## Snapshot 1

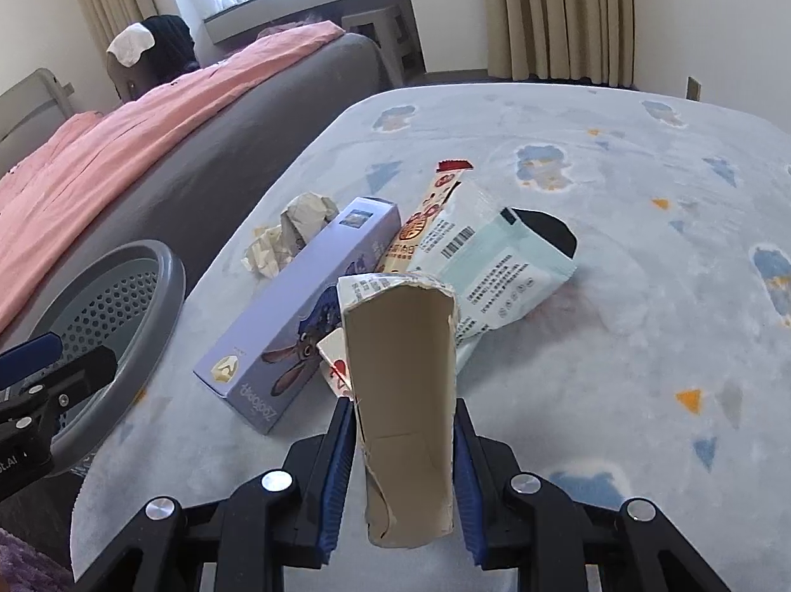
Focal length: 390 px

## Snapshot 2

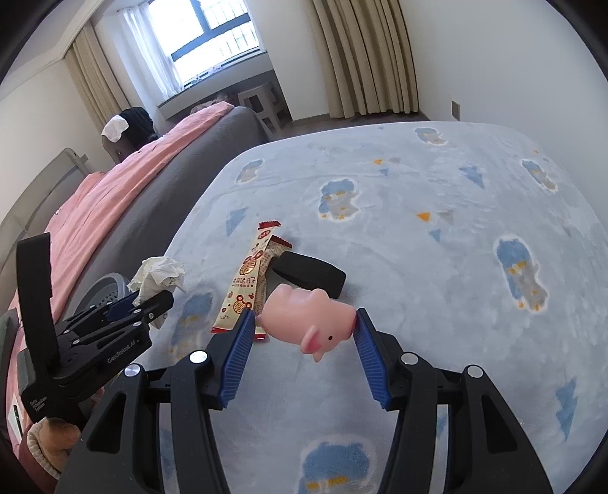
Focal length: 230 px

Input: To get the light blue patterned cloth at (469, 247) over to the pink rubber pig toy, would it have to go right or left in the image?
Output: left
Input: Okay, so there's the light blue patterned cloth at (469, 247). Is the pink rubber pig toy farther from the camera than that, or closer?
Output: closer
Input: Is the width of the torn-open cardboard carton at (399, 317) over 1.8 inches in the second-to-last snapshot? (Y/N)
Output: N
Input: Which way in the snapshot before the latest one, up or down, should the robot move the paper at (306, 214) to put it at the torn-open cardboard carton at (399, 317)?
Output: down
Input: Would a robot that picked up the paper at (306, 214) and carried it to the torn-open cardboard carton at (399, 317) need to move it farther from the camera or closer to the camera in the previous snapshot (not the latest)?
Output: closer
